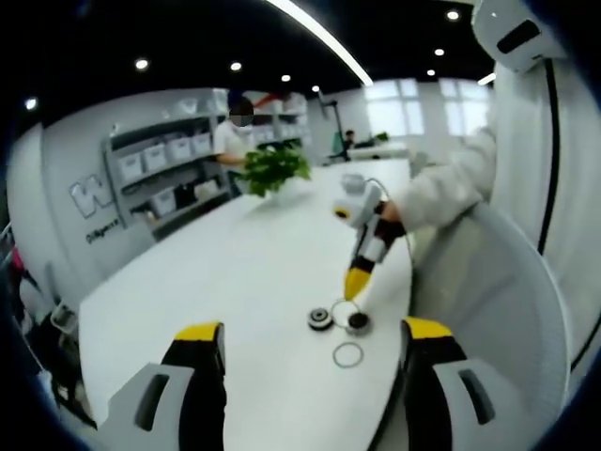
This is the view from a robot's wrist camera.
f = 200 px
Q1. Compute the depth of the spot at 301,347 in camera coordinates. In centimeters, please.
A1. The camera is 27.6 cm from the spot at 301,347.

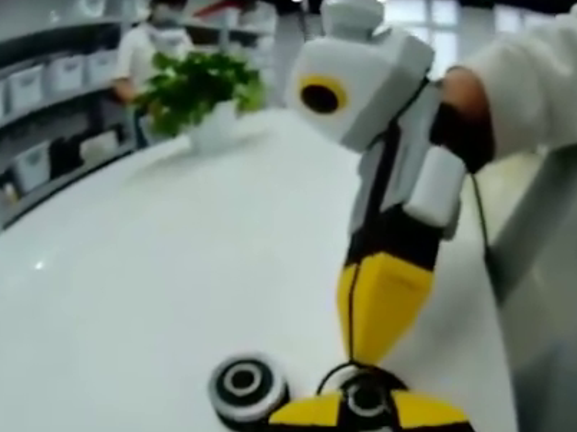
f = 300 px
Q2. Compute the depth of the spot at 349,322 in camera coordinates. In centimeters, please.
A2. The camera is 12.8 cm from the spot at 349,322.

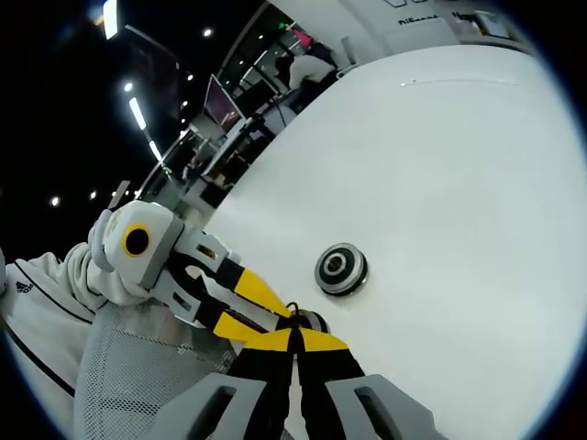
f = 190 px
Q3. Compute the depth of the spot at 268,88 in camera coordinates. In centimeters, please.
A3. The camera is 227.3 cm from the spot at 268,88.

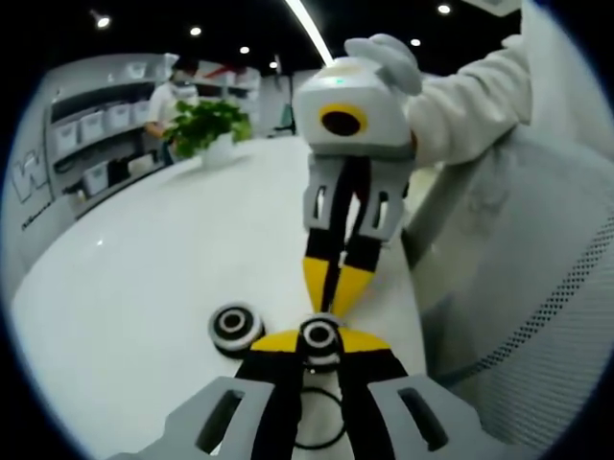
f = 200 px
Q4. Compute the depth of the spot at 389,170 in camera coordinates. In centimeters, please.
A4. The camera is 13.1 cm from the spot at 389,170.

